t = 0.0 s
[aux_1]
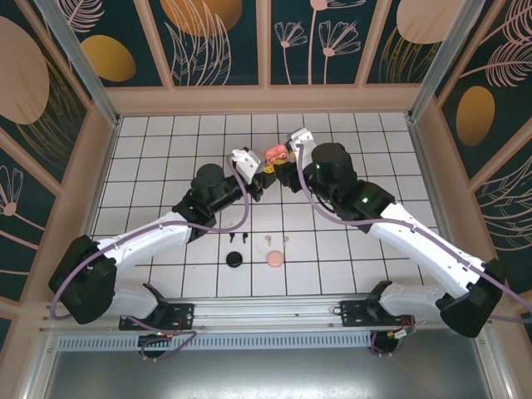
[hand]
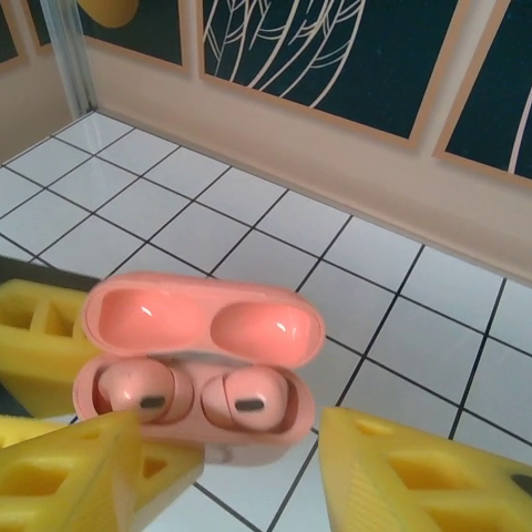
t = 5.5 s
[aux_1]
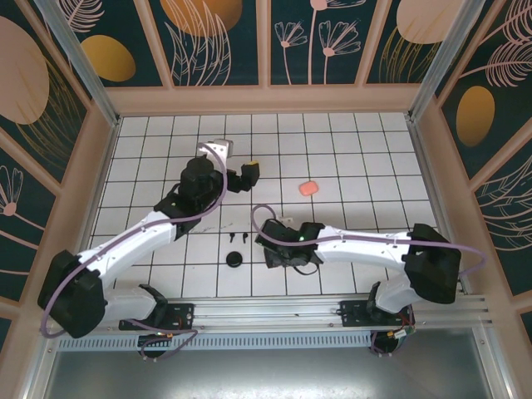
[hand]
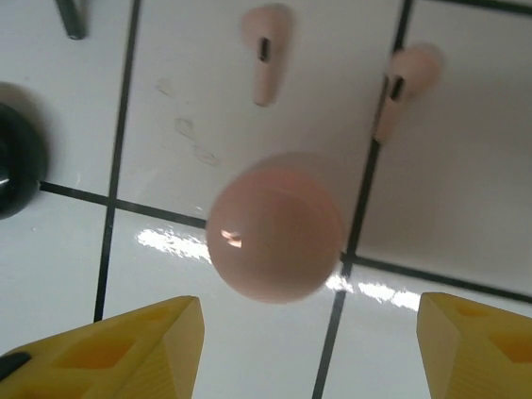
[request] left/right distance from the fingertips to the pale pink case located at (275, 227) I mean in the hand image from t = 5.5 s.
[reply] left by 0.012 meters
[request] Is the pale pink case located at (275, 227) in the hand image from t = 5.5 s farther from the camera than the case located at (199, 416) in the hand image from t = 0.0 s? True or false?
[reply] true
